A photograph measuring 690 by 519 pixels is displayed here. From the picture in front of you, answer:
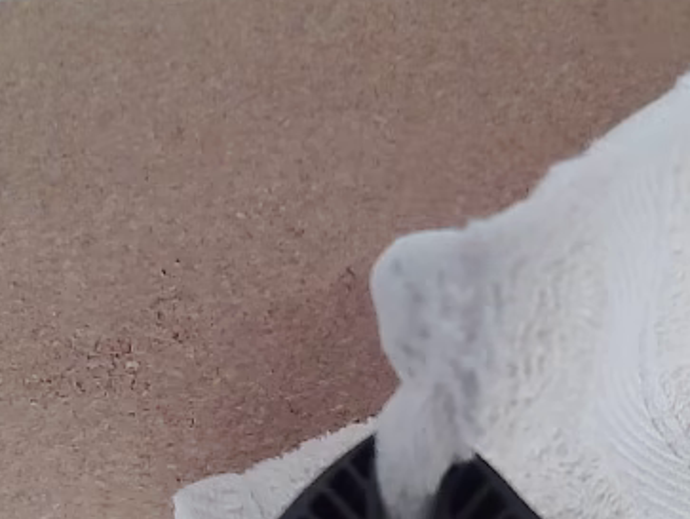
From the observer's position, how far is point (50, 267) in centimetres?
25.5

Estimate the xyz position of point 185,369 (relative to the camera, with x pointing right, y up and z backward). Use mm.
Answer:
(-38, -26, -246)

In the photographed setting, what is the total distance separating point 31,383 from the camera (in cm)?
24.2

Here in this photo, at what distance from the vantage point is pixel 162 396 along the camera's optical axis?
0.24m

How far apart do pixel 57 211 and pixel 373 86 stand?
0.297ft

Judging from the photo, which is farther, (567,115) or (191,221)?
(567,115)

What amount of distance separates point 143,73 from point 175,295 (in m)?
0.07

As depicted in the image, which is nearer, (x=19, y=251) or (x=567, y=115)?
(x=19, y=251)

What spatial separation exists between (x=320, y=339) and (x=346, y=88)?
0.235ft

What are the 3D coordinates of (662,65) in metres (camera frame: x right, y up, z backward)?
(0.092, 0.059, -0.293)

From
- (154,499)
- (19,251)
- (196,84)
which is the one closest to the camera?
(154,499)

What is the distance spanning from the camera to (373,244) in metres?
0.26

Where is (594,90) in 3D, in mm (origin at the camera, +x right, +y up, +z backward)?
(69, 49, -287)

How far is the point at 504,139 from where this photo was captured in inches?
10.93

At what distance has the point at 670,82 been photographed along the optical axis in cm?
29.0

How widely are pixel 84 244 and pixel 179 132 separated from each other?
39 mm

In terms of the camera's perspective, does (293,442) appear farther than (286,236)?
No

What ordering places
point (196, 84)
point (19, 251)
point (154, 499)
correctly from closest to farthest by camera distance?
point (154, 499)
point (19, 251)
point (196, 84)

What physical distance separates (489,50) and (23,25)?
5.30 inches

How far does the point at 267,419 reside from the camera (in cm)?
24.3

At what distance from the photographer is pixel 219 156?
26.9 cm

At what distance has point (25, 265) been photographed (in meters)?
0.25

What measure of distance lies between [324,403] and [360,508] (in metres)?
0.14
